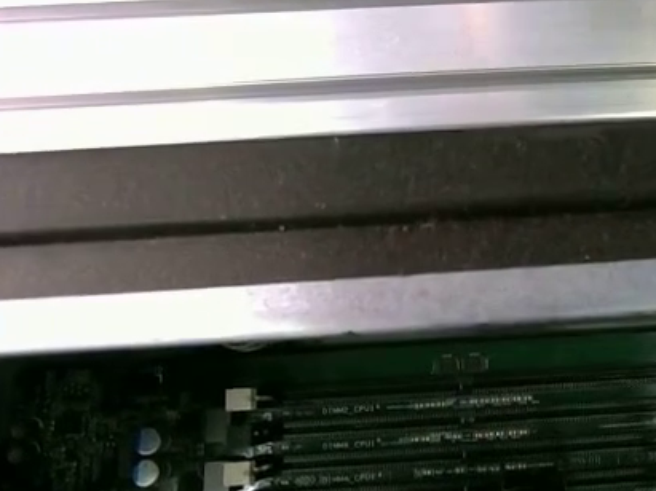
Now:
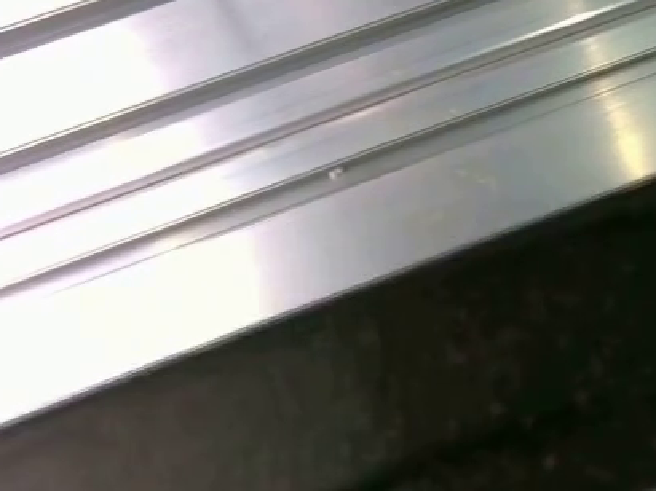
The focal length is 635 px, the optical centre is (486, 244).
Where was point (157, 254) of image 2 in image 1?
hidden
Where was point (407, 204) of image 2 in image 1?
hidden
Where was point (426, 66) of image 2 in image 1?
[572, 111]
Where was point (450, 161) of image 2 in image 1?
hidden
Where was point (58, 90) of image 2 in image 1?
[281, 46]
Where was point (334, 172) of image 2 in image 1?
hidden
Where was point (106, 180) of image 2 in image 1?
[294, 124]
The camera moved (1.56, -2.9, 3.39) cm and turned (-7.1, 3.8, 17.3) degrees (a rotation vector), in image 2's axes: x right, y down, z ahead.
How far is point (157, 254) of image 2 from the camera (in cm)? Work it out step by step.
Same point in image 1: hidden, so can't triangulate
Depth by eye ≈ 20.1 cm
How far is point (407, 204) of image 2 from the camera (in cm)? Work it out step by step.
Same point in image 1: hidden, so can't triangulate
Depth by eye ≈ 20.6 cm
